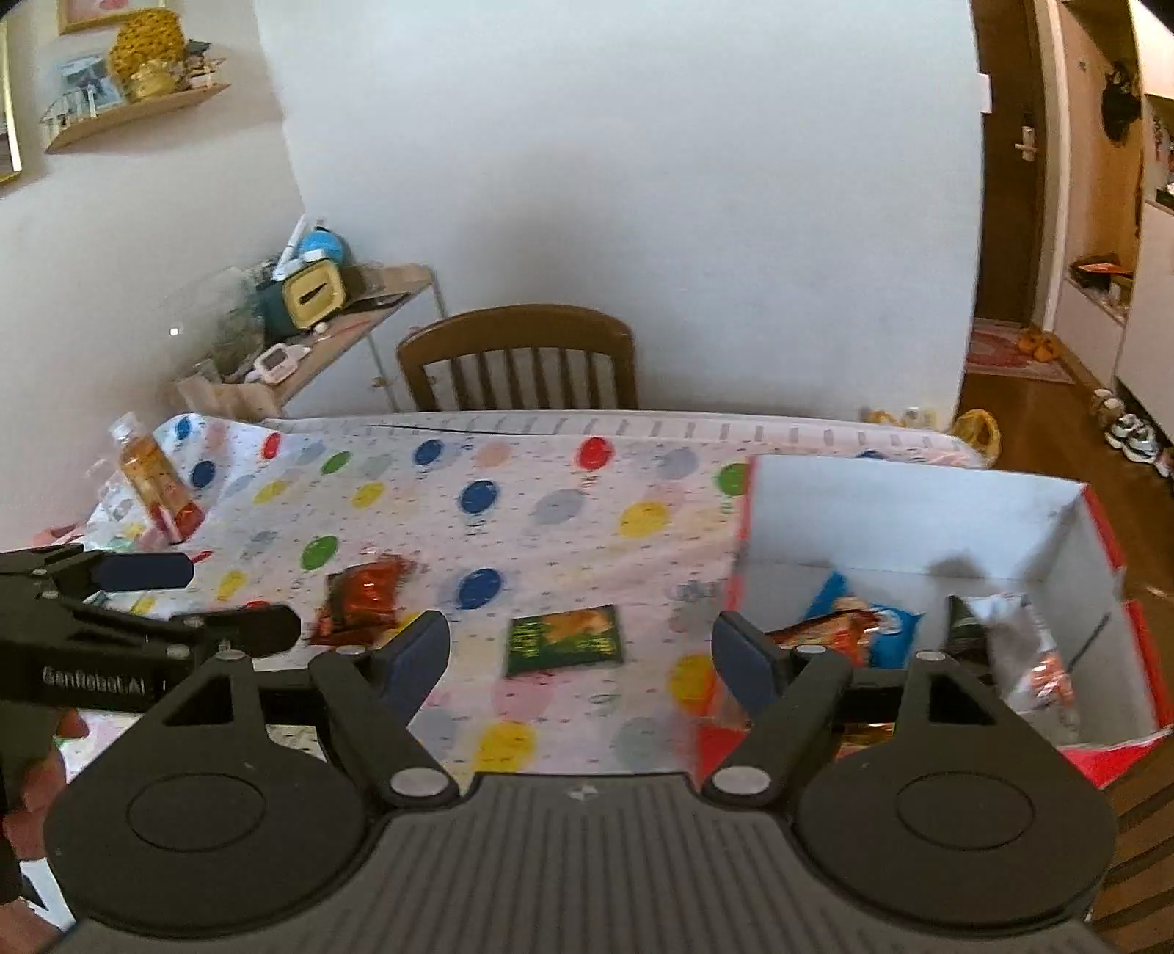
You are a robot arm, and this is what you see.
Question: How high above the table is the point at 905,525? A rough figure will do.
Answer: about 5 centimetres

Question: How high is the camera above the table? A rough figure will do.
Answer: about 33 centimetres

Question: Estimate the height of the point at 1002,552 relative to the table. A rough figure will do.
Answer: about 3 centimetres

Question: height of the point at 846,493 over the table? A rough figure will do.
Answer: about 8 centimetres

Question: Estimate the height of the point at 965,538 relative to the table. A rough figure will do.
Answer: about 4 centimetres

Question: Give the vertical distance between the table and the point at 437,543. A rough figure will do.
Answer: about 0 centimetres

